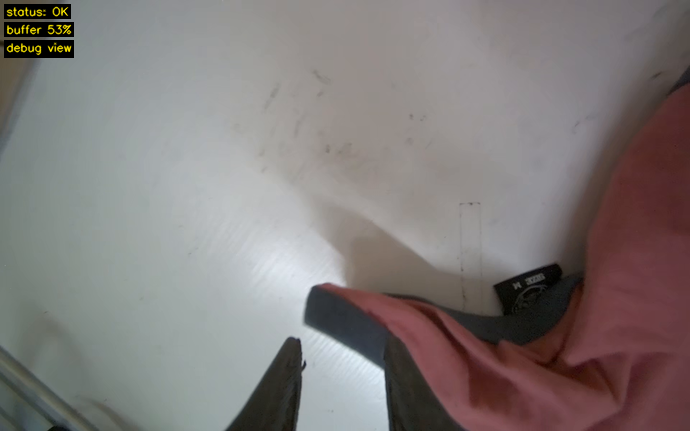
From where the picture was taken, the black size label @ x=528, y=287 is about 147 millimeters away.
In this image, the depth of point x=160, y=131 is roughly 163 millimeters.
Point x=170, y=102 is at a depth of 160 millimeters.
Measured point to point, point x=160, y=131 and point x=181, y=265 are 88 millimeters apart.
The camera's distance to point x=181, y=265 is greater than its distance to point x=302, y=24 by 29 millimeters.
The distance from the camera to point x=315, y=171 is 155 millimeters.
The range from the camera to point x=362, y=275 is 160 millimeters.
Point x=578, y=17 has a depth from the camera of 128 millimeters.
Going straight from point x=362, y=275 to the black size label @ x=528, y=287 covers 102 millimeters.
